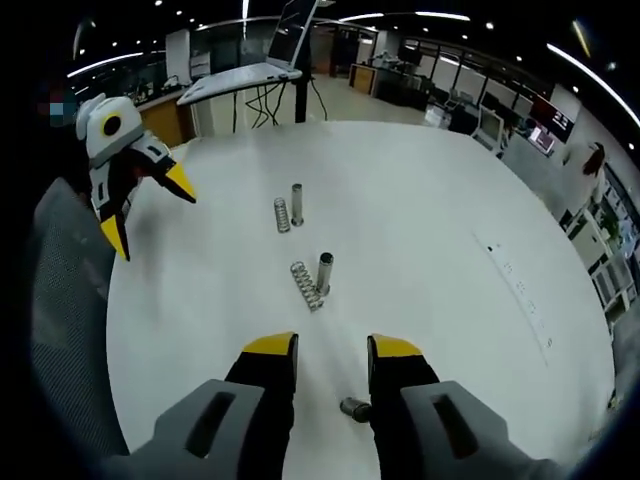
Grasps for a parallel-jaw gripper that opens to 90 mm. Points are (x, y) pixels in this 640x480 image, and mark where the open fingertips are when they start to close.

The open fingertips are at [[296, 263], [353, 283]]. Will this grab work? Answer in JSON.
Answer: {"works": true}

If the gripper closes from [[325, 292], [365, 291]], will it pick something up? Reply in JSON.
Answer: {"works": false, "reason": "finger_hits_object"}

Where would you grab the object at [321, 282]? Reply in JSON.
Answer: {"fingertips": [[303, 292], [340, 261]]}

